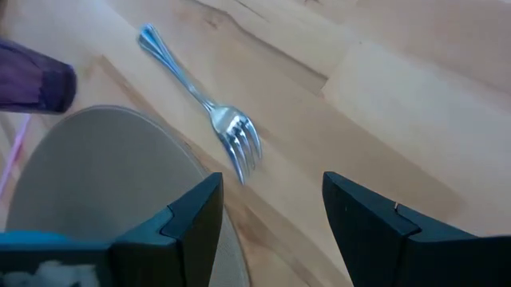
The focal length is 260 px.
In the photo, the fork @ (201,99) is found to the left of the gripper.
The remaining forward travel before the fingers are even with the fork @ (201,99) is 110mm.
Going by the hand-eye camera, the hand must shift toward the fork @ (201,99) up.
